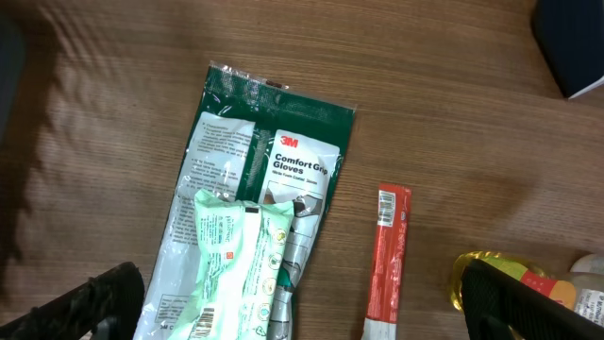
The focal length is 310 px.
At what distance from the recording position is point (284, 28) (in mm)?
302

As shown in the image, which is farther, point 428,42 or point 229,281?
point 428,42

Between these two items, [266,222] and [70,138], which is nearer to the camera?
[266,222]

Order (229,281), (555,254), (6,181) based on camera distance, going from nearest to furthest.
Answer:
1. (229,281)
2. (6,181)
3. (555,254)

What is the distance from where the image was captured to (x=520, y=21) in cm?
33.5

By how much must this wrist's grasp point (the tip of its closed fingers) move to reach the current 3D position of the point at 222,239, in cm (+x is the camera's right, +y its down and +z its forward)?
(-6.1, 1.9, 13.9)

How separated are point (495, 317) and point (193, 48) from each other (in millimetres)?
303

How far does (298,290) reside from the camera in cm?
27.5

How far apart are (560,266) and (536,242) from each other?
3.5cm

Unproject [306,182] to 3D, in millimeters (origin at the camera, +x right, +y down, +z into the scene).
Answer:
(3, 10, 271)

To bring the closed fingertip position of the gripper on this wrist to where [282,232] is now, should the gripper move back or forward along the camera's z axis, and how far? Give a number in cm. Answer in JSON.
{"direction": "forward", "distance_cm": 15.0}

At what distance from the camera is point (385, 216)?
0.283 m

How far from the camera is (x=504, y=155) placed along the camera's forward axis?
31.5 cm

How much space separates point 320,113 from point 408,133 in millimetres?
91

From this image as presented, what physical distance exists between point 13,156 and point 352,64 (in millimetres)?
315

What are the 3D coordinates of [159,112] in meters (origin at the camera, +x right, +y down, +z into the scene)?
(-0.132, -0.053, 0.278)

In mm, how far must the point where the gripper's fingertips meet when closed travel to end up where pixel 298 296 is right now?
196

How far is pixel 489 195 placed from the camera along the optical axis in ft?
1.009

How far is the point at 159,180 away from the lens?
0.271 meters

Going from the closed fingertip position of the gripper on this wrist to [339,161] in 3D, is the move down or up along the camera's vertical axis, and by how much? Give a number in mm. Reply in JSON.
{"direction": "up", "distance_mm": 43}

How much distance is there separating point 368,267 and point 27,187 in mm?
306

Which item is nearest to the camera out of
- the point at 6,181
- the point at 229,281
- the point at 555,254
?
the point at 229,281

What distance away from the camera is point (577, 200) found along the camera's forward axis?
1.047ft

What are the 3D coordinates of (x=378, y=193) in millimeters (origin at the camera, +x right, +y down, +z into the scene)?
(72, 21, 291)

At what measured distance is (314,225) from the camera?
268mm

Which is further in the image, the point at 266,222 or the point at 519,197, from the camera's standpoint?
the point at 519,197

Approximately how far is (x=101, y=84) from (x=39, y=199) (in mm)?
113
